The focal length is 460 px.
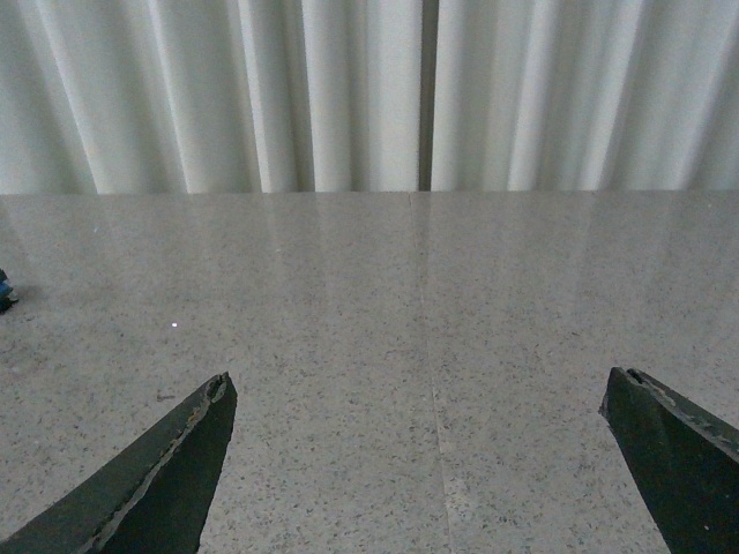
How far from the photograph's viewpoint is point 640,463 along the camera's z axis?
9.0 centimetres

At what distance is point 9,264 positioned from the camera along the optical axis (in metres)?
0.503

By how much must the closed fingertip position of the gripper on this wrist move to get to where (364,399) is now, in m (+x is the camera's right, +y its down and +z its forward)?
(-0.012, 0.058, 0.216)

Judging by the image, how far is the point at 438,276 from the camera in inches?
18.33

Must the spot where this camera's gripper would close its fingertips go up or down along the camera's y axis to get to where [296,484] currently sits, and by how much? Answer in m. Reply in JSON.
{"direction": "down", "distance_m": 0.092}

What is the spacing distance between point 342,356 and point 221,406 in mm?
268

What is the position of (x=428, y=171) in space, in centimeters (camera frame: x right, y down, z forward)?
(9.0, -17.0, 70.2)

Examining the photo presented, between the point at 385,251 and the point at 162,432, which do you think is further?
the point at 385,251

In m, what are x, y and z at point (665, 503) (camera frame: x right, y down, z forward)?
(0.054, 0.041, 0.084)

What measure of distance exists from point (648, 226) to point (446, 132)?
29.3 centimetres

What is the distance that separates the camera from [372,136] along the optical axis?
0.680m

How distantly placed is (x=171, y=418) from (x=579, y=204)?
2.169 feet

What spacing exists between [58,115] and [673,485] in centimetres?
84.7

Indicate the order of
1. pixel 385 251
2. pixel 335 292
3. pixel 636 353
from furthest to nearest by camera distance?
pixel 385 251 > pixel 335 292 > pixel 636 353

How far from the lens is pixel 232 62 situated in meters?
0.655

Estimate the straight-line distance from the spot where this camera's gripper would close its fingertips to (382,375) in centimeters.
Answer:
24.2

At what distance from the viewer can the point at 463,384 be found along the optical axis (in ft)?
1.073

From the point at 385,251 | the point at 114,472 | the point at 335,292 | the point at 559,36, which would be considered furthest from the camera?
the point at 559,36

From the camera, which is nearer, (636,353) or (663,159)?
(636,353)

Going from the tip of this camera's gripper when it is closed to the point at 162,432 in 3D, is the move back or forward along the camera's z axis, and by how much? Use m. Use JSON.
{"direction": "back", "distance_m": 0.023}

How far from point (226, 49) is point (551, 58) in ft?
1.463

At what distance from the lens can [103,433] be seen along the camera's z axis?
0.963 ft

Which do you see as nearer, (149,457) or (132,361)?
(149,457)

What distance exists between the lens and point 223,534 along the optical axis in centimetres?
23.5

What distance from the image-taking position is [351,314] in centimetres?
40.7

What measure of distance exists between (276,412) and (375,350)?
94 mm

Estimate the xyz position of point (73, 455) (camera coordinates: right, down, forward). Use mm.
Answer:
(-182, 106, 279)
